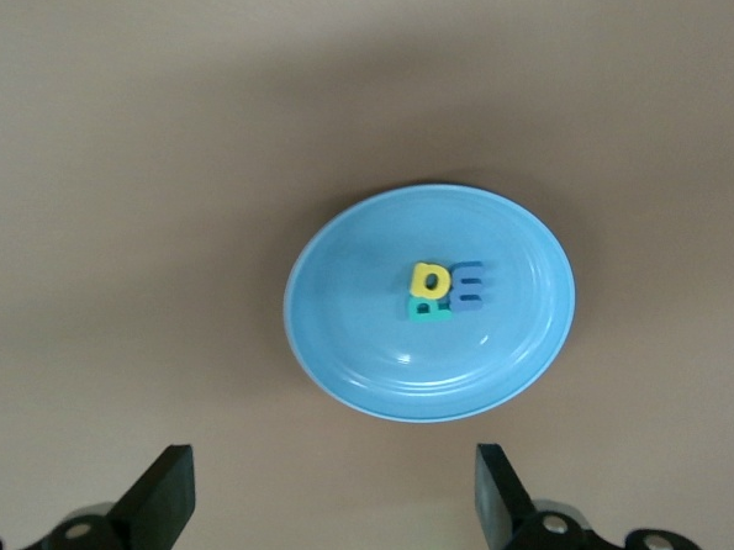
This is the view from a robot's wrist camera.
Laterally, the blue plate at pixel 363,342 lies away from the gripper tips by 8 mm to the right.
